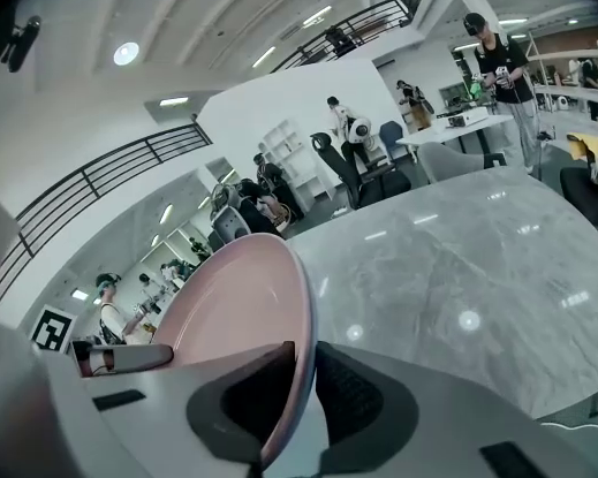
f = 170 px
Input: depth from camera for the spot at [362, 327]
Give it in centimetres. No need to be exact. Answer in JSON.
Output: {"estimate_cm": 30}
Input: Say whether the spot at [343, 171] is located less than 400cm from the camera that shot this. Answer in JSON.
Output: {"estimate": true}
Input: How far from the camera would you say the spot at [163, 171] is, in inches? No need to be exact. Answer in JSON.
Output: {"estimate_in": 117}
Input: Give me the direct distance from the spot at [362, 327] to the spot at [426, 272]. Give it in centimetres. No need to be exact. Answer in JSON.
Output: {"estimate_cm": 17}
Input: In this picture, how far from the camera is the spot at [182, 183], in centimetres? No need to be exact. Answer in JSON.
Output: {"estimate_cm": 411}
